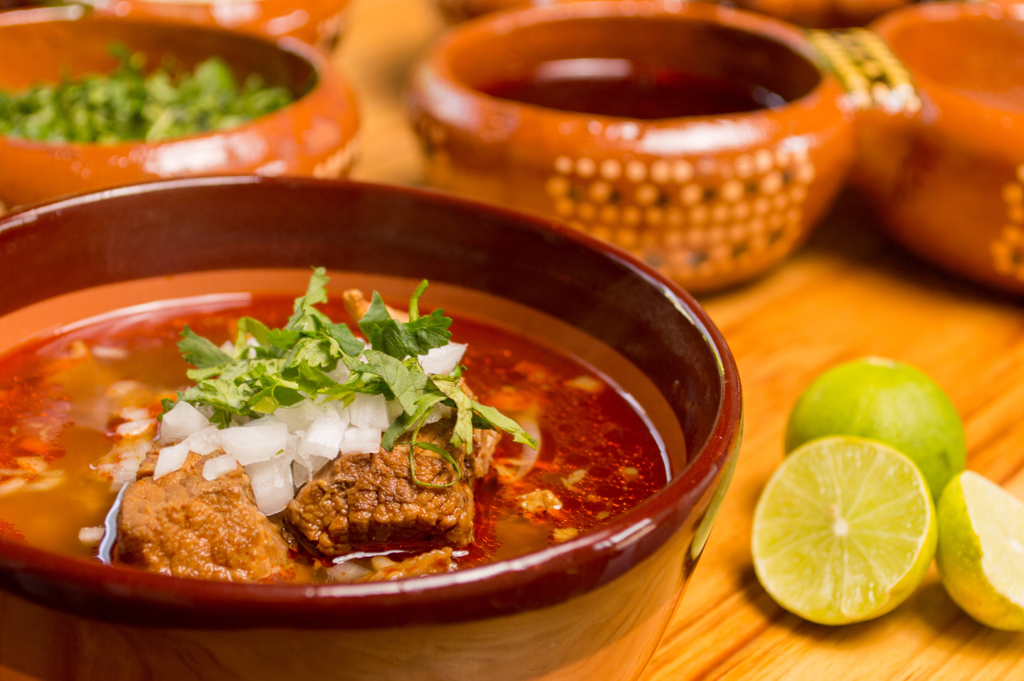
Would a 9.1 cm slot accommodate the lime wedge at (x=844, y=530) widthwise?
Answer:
yes
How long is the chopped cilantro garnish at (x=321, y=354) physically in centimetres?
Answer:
8.0 cm
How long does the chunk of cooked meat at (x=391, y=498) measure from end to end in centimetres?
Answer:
4.4 cm
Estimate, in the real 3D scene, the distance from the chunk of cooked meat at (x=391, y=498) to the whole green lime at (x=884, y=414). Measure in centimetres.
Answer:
14.5 cm
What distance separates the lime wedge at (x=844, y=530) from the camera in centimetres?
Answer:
37.3 cm
